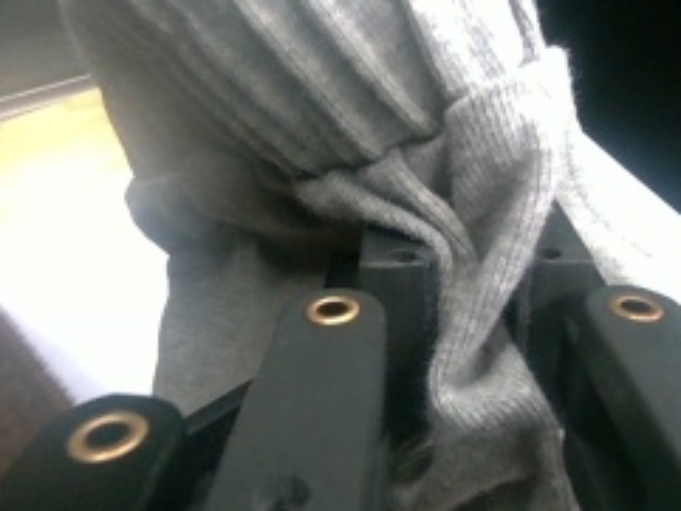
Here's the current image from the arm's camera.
**is the spot at pixel (549,179) closer than 0.2 meters to the camera
Write 1 for yes and 0 for no.**
1

**Between the spot at pixel (43,156) and the spot at pixel (456,337), which is further from where the shot was taken?**
The spot at pixel (43,156).

**depth of the garment at (456,244)
I need it in meters.**
0.089 meters.

**Depth reading at the spot at pixel (594,422) (meters)?**
0.074 meters.

**Can you measure the spot at pixel (594,422) to the garment at (456,244) (meters)?**
0.031 meters.

**Tell me how far it is between the spot at pixel (656,18) and the spot at pixel (413,230). I need it in meters.**
0.804 meters.

**Would you say the spot at pixel (656,18) or the spot at pixel (634,439) is farther from the camera?**
The spot at pixel (656,18).

**If you measured straight from the spot at pixel (634,439) to the spot at pixel (549,179) with a ruler, what would you get (meters)?**
0.039 meters.

